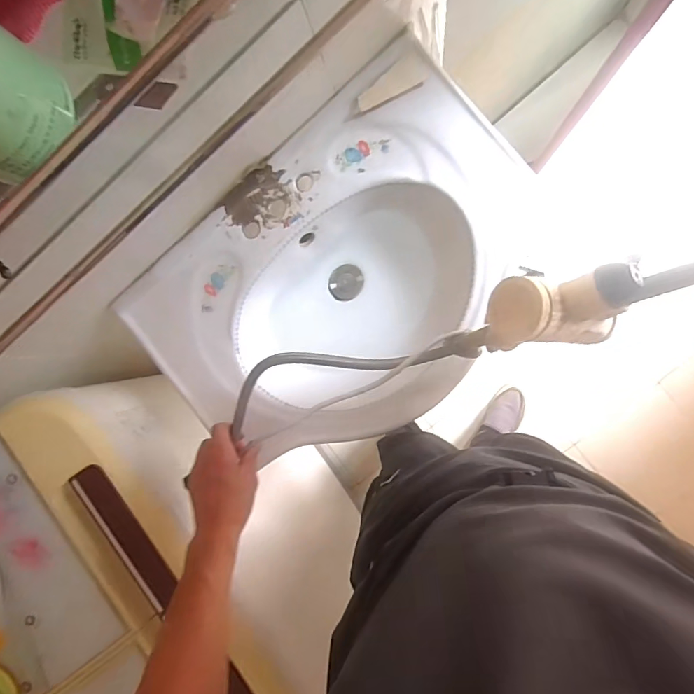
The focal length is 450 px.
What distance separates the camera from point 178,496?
69.1 centimetres

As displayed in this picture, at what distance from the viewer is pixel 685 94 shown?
1.54 metres

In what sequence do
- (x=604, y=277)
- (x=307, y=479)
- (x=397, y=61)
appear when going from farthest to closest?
(x=307, y=479), (x=397, y=61), (x=604, y=277)

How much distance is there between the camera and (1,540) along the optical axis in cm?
63.1

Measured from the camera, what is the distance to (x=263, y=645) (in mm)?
662

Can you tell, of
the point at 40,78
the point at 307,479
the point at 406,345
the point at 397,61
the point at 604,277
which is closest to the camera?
the point at 40,78

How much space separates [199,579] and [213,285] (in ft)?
1.36

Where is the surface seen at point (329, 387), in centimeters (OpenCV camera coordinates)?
(-2.7, 6.3, 70.1)

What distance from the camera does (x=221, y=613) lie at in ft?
1.50

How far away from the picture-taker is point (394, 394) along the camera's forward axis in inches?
24.90

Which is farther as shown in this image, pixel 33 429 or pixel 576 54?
pixel 576 54

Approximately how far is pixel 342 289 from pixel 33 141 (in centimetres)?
54.6

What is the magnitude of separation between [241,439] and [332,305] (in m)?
0.30

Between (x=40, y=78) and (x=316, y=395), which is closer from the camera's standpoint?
(x=40, y=78)

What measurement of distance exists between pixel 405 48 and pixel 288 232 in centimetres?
30.5

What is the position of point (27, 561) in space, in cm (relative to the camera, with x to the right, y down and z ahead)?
(-44.5, 29.8, 63.2)

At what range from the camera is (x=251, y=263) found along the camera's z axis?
690 millimetres

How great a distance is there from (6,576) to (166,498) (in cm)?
22.6

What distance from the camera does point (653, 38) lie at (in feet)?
5.06

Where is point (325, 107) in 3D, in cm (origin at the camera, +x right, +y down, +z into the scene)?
(-3.2, -35.4, 65.2)

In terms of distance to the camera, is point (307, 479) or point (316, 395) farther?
point (307, 479)

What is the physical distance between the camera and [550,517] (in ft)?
1.12

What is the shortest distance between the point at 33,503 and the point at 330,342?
1.636 ft
